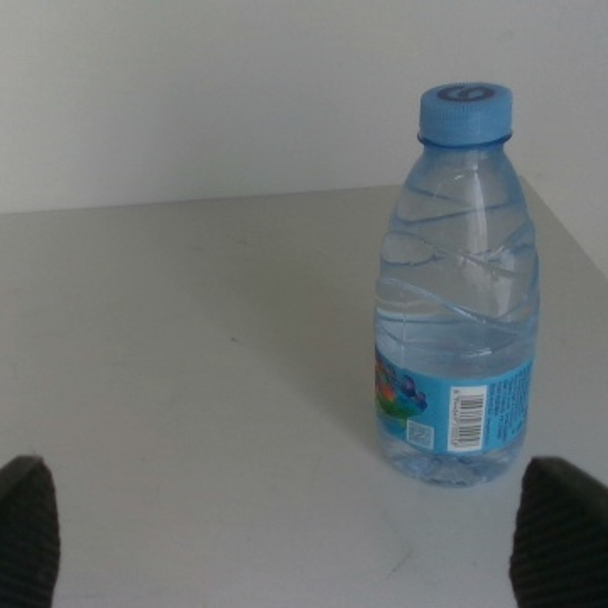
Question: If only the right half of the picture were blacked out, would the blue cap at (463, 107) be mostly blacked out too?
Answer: yes

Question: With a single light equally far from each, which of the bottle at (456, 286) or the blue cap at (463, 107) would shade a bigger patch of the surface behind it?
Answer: the bottle

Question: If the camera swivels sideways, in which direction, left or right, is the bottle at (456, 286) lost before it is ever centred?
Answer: left

